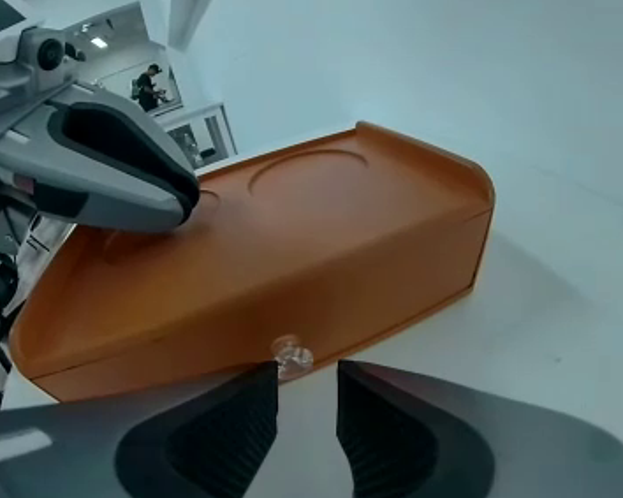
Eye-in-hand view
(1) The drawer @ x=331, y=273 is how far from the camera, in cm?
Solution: 11 centimetres
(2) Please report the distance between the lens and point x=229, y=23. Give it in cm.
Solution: 103 centimetres
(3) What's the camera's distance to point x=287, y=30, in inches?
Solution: 26 inches
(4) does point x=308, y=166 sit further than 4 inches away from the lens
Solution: Yes
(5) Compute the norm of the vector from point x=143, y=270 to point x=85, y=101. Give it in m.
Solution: 0.11 metres
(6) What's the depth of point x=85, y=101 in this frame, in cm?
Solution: 12 centimetres
